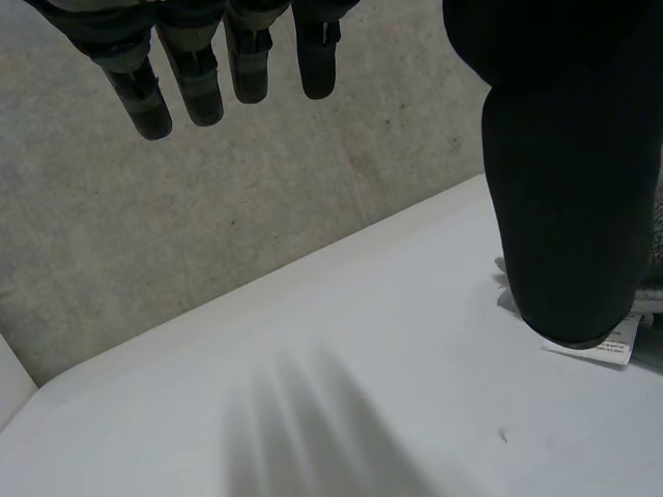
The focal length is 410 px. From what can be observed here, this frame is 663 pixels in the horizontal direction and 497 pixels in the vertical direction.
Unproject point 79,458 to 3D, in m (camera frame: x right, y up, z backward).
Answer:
(-0.227, -0.185, -0.362)

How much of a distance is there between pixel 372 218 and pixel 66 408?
0.512 metres

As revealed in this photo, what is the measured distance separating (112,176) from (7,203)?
0.140m

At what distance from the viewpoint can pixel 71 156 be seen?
0.572m

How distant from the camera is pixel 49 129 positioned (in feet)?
1.836

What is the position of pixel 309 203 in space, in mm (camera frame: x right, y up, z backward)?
(-39, 81, -680)

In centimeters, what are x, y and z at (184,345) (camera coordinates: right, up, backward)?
(-18.8, -11.9, -51.7)

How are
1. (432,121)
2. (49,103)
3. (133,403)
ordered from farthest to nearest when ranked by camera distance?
(432,121), (49,103), (133,403)

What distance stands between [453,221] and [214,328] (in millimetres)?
361

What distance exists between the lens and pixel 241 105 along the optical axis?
626mm

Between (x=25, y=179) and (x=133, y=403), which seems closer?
(x=133, y=403)

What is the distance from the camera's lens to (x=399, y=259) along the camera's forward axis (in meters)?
0.526

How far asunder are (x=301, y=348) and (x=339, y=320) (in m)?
0.051

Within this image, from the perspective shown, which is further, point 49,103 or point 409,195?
point 409,195

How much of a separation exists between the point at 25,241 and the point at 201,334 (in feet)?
0.965

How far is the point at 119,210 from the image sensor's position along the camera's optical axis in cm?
60.0

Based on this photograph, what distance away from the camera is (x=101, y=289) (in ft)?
1.993

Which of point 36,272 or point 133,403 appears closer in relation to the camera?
point 133,403

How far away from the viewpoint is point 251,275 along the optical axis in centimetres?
66.7

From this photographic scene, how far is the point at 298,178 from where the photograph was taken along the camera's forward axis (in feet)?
2.193

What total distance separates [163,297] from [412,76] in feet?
1.822

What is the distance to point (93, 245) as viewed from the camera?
0.596 meters

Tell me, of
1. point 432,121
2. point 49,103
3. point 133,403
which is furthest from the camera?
point 432,121
